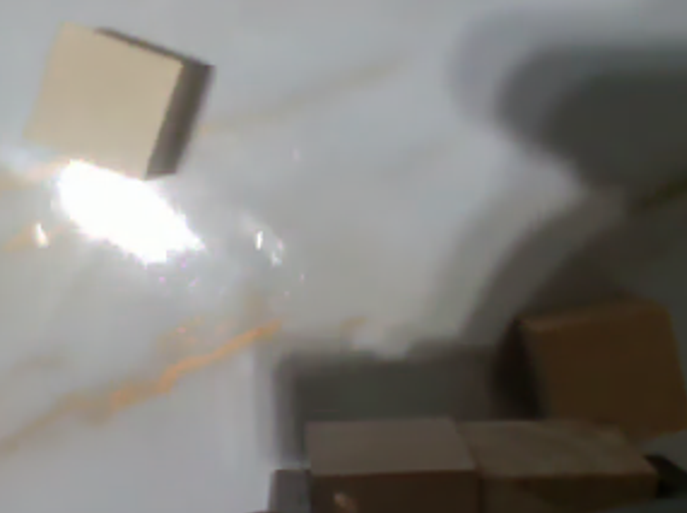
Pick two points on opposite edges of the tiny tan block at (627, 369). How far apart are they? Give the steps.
Actual size ≈ 3.3 cm
Edge pixels: (536, 389), (677, 359)
Size in pixels = √((677 − 536)² + (389 − 359)²) = 144 px
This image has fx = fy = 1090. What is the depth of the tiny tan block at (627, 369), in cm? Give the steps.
Depth = focal length × actual size / size in pixels = 1090 × 3.3 / 144 = 25.0 cm
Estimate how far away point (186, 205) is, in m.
0.28
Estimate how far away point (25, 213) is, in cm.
28.2
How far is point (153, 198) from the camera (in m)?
0.28
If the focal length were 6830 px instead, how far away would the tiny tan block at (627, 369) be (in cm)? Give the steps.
Depth = focal length × actual size / size in pixels = 6830 × 3.3 / 144 = 156.5 cm
